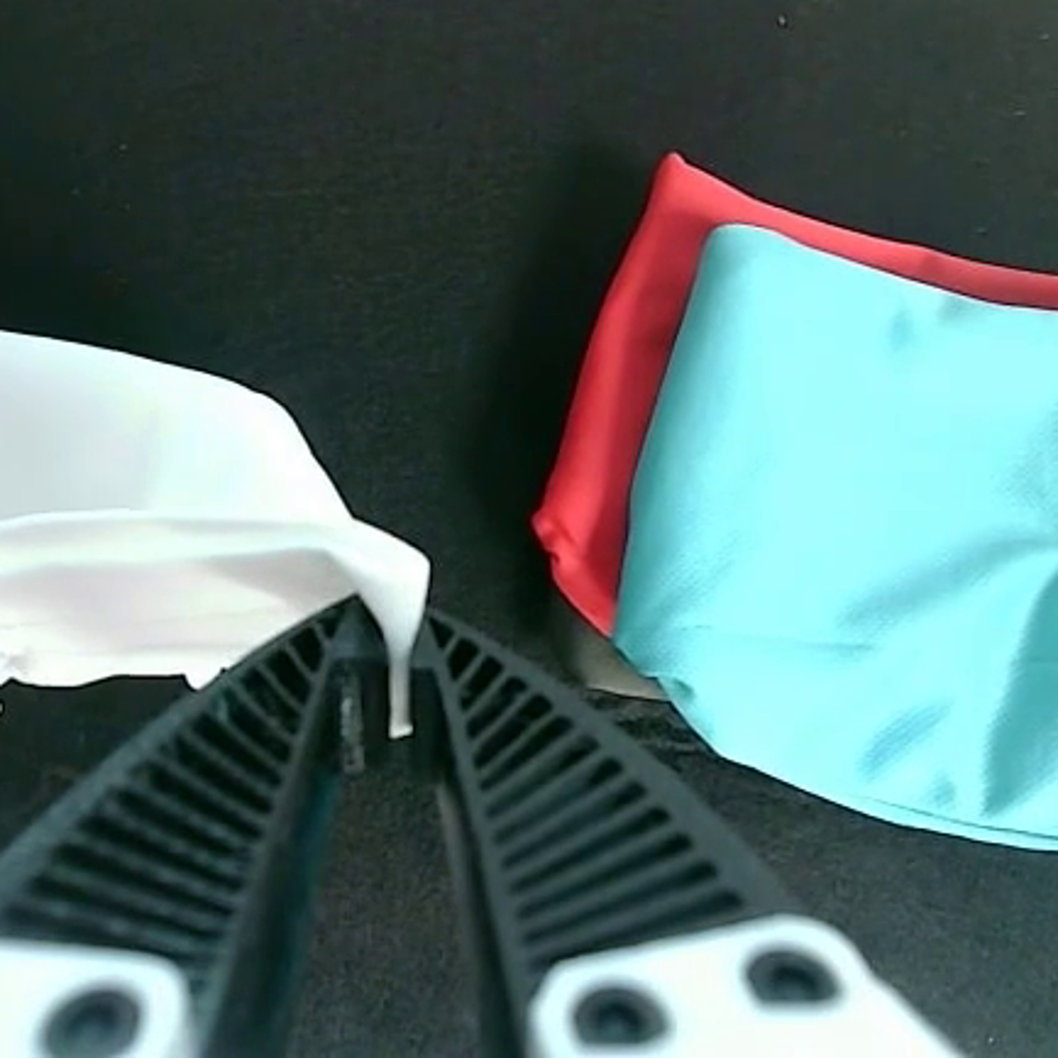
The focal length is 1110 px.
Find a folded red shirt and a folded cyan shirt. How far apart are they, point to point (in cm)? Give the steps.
Folded red shirt: pixel (626, 399), depth ≈ 29.5 cm
Folded cyan shirt: pixel (932, 548), depth ≈ 26.3 cm
Difference in the image plane ≈ 7.5 cm
Depth difference = 29.5 - 26.3 = 3.2 cm
Distance = √(difference in the image plane² + depth difference²) = √(7.5² + 3.2²) = 8.2 cm
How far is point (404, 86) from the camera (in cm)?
36.7
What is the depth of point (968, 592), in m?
0.260
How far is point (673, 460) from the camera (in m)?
0.270
